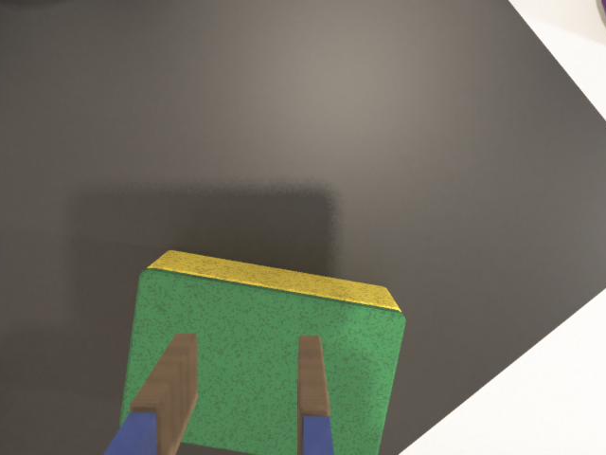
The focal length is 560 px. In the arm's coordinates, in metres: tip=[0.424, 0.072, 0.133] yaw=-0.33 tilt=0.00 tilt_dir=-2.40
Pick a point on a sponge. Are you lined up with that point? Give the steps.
Sponge: pixel (263, 350)
Spot straight below the gripper: (269, 265)
Offset right in the image ≈ 0.000 m
Offset up in the image ≈ -0.021 m
Image right, in the arm's axes = (cos(yaw), sin(yaw)) = (cos(-0.33), sin(-0.33)) = (0.946, -0.324)
Image up, in the arm's axes = (-sin(yaw), cos(yaw)) = (0.324, 0.946)
Move = offset right * image right + offset up * image up = 0.000 * (0.946, -0.324) + (-0.021) * (0.324, 0.946) = (-0.007, -0.020) m
Goal = tip + move = (0.424, 0.072) + (-0.007, -0.020) = (0.417, 0.052) m
Distance to move = sqrt((-0.007)^2 + (-0.020)^2) = 0.021 m
Lined up (within 0.02 m)? 0.021 >= 0.02, so no
